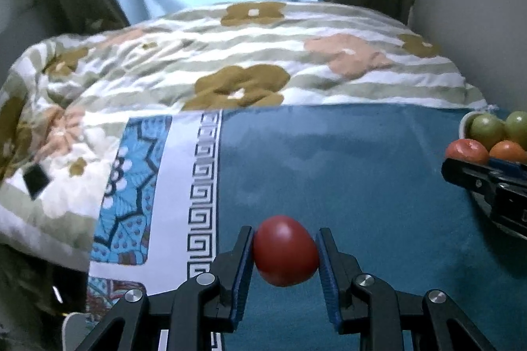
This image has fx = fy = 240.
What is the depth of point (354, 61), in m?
0.690
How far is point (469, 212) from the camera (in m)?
0.211
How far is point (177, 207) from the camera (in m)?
0.206
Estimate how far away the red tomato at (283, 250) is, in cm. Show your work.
True size: about 3.4 cm
Edges: (267, 218), (300, 283)
Size in the image = sqrt((300 - 267)^2 + (283 - 218)^2) = 73 px
Distance from the camera = focal length * true size / size in the image = 240 * 3.4 / 73 = 11.2 cm
